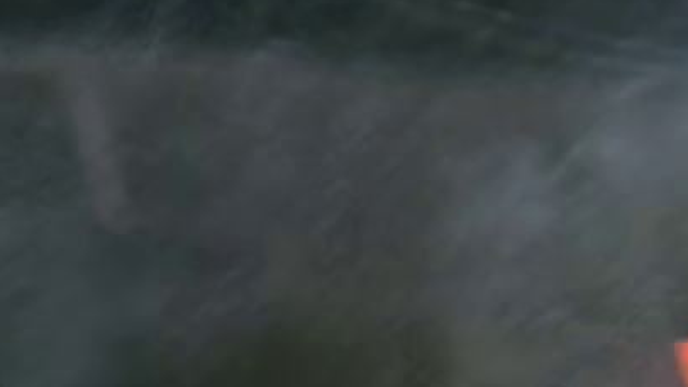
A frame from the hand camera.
What's the camera depth reading for pixel x=316, y=206?
(1) 379 millimetres
(2) 234 millimetres
2
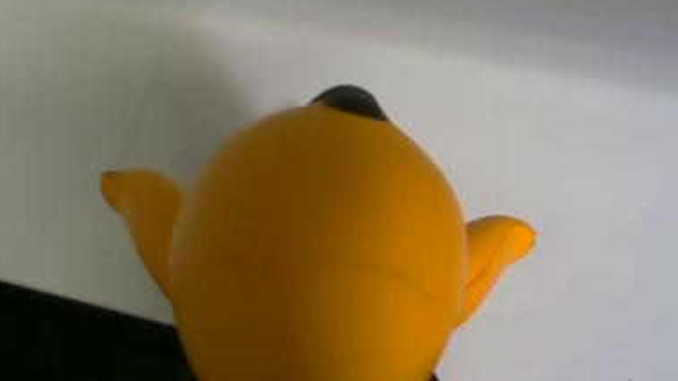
What's the camera depth reading for the orange toy at x=322, y=280?
(1) 36 millimetres
(2) 148 millimetres
(3) 73 millimetres
(4) 299 millimetres
3
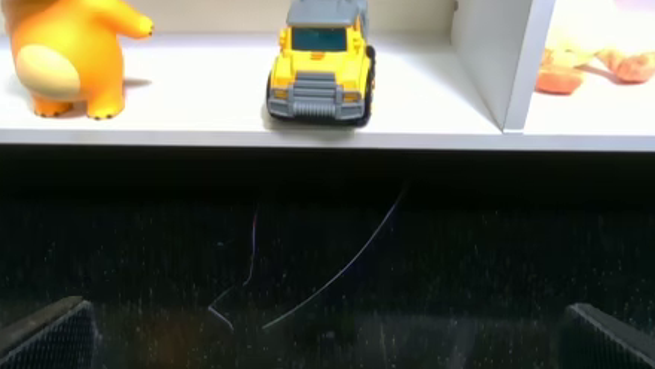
What's the camera depth reading for the yellow truck at x=322, y=55?
(1) 439 millimetres
(2) 266 millimetres
(3) 161 millimetres
2
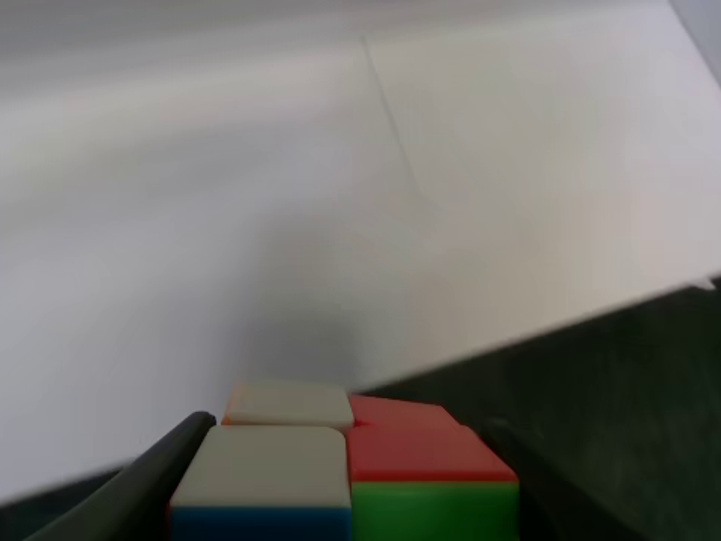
What's the camera depth reading for pixel x=589, y=385?
(1) 499 millimetres
(2) 279 millimetres
2
